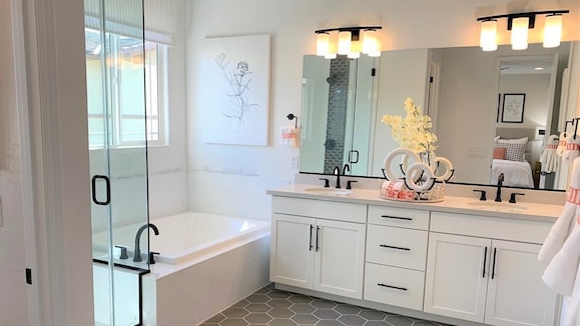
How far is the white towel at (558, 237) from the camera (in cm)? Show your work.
Edge pixels: (575, 204), (543, 263)
True size ≈ 33.3 cm
Size in pixels = √((575 - 543)² + (263 - 204)²) = 67 px
Focal length ≈ 480 px
Depth = focal length × true size / size in pixels = 480 × 33.3 / 67 = 238.6 cm
